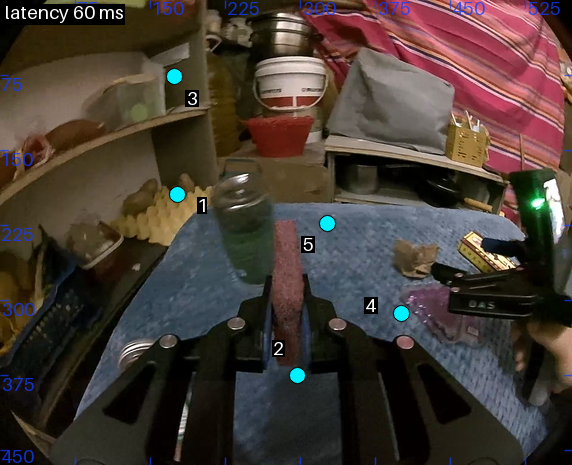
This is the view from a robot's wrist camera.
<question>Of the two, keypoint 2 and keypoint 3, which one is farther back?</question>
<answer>keypoint 3</answer>
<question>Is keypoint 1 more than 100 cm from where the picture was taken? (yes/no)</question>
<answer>No</answer>
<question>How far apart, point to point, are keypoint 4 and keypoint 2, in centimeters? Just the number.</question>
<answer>12.5</answer>
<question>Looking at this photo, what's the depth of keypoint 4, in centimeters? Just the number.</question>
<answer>19.9</answer>
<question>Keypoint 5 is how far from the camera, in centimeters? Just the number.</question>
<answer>33.4</answer>
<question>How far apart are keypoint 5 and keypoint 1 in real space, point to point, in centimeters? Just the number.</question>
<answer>52.7</answer>
